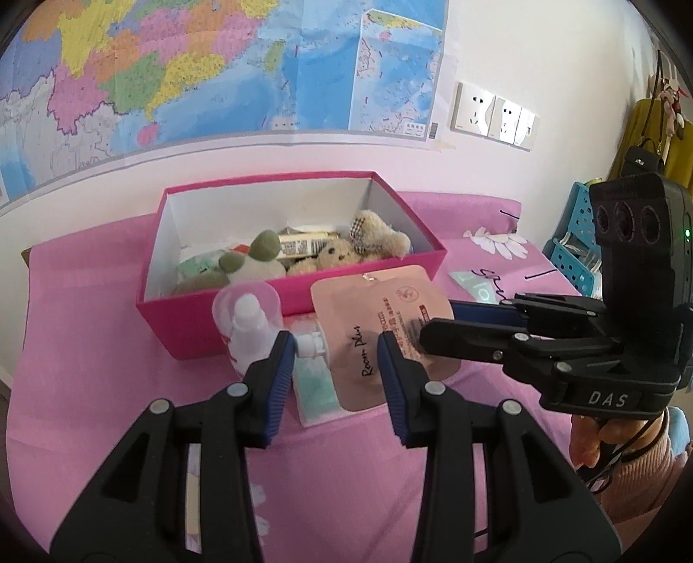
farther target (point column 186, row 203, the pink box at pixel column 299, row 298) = Point column 186, row 203
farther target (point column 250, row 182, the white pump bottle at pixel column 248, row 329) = Point column 250, row 182
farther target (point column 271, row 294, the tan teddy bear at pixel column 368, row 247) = The tan teddy bear at pixel column 368, row 247
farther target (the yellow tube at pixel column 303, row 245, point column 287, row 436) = The yellow tube at pixel column 303, row 245
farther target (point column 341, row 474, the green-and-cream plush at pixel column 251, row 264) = The green-and-cream plush at pixel column 251, row 264
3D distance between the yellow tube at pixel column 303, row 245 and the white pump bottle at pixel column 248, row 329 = 5.4in
